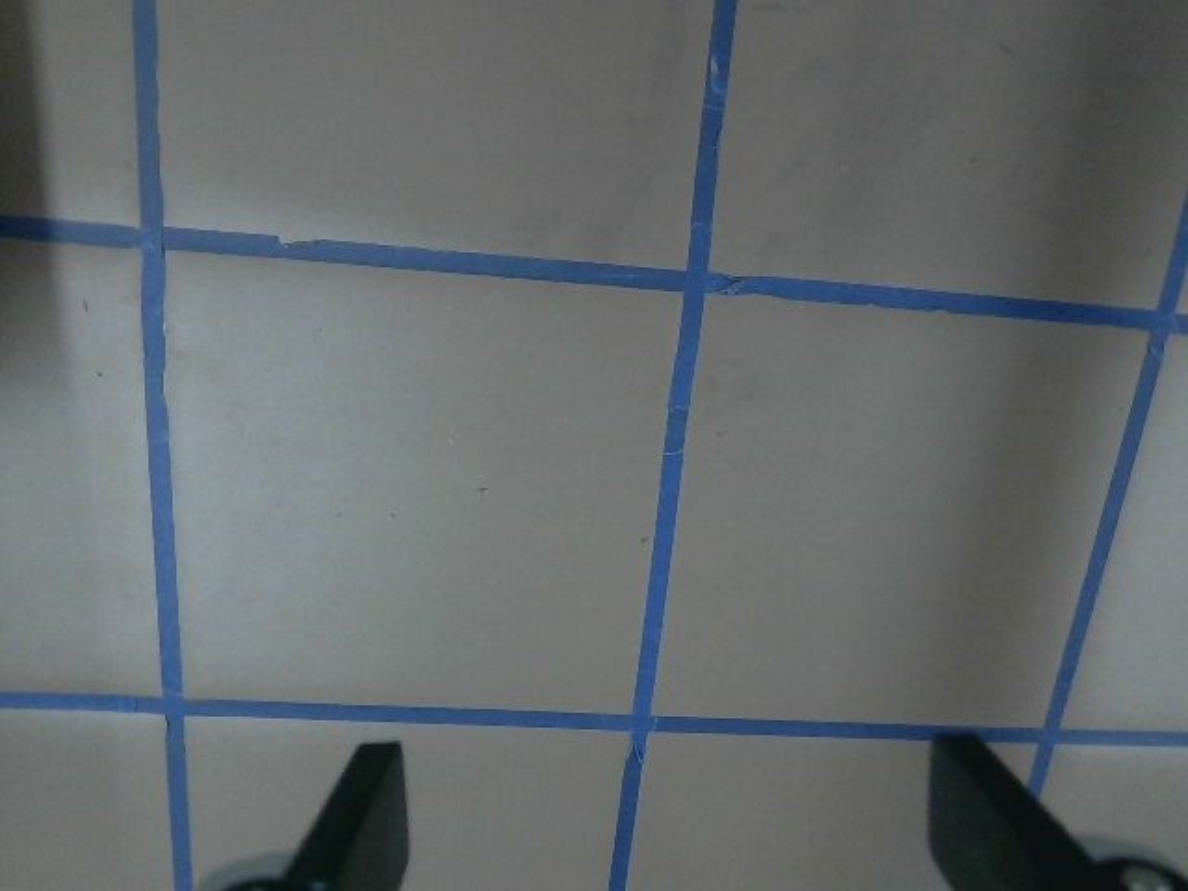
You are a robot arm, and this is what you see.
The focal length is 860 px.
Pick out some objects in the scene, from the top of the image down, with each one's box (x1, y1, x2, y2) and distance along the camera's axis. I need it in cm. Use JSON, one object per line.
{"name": "blue tape", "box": [609, 0, 737, 891], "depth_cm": 38.7}
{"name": "blue tape", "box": [132, 0, 193, 891], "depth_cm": 37.0}
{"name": "blue tape", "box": [0, 215, 139, 249], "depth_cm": 38.9}
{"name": "blue tape", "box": [165, 228, 685, 291], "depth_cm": 39.6}
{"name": "blue tape", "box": [713, 277, 1164, 330], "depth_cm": 42.4}
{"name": "blue tape", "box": [0, 692, 165, 715], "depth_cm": 45.3}
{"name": "blue tape", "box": [653, 717, 1041, 742], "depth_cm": 48.6}
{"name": "blue tape", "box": [1056, 730, 1188, 748], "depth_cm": 50.9}

